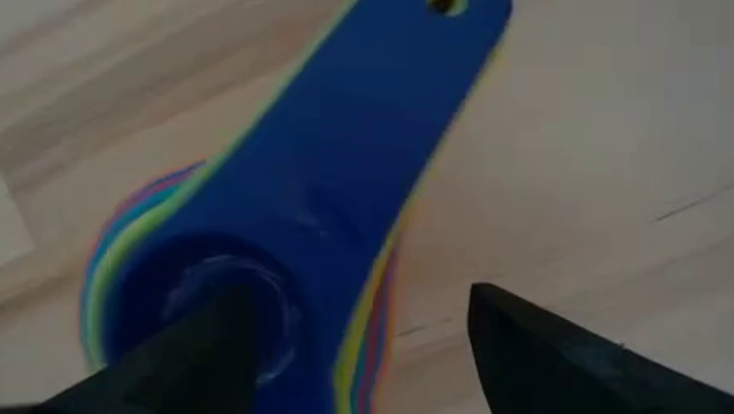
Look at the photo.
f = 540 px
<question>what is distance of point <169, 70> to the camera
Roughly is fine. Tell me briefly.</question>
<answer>From the lens, point <169, 70> is about 19 centimeters away.</answer>
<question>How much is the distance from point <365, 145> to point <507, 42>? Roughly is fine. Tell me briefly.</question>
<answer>The direct distance between point <365, 145> and point <507, 42> works out to 9 centimeters.</answer>
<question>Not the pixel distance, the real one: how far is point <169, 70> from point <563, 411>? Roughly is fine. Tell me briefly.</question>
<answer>Going straight from point <169, 70> to point <563, 411> covers 17 centimeters.</answer>
